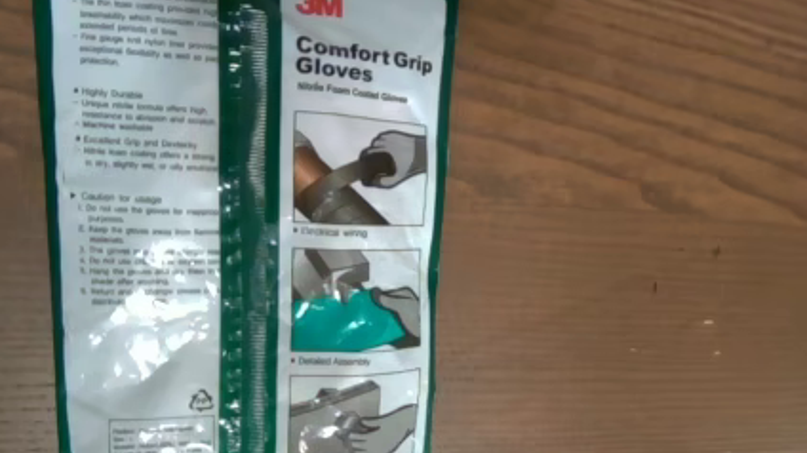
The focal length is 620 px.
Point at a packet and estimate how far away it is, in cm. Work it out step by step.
Pixel: (248, 50)
Edges: (52, 275), (436, 275)
Apparent span = 436 - 52 = 384 px
Physical span ~ 13.3 cm
Distance from the camera = focal length * physical span / apparent span = 620 * 13.3 / 384 = 21.5 cm
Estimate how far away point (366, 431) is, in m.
0.24
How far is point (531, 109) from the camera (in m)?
0.26
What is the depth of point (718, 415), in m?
0.32
